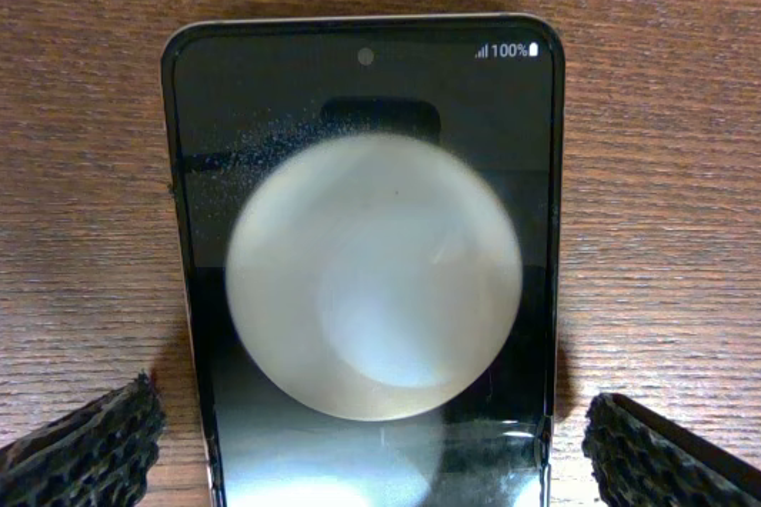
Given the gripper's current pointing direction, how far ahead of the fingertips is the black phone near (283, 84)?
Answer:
1.5 centimetres
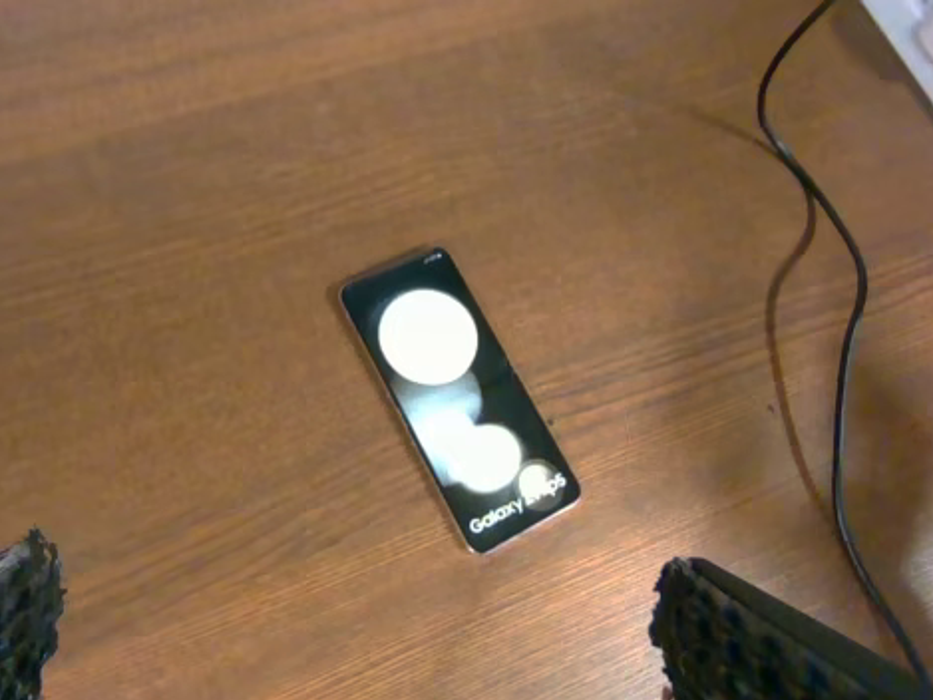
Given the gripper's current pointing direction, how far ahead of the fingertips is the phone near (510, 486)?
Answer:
21.1 centimetres
